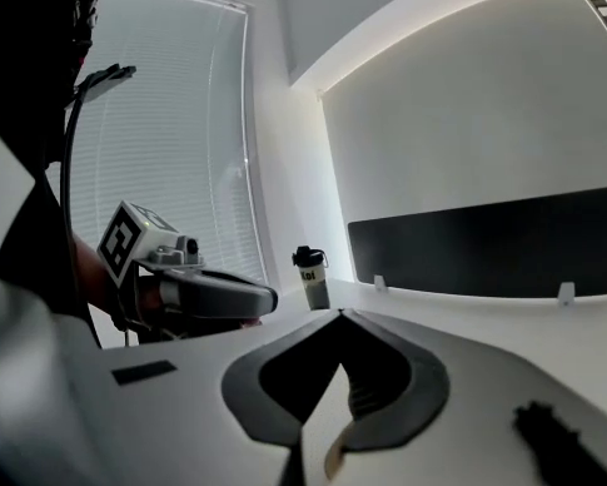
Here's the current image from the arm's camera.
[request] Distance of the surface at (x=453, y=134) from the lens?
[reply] approx. 415 mm
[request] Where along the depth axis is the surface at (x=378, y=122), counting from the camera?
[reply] approx. 625 mm
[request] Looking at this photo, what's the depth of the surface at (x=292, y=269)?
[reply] approx. 832 mm
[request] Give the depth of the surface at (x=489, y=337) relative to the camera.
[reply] approx. 247 mm
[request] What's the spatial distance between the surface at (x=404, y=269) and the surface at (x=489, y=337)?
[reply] approx. 299 mm
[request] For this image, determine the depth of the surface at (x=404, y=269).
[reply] approx. 517 mm
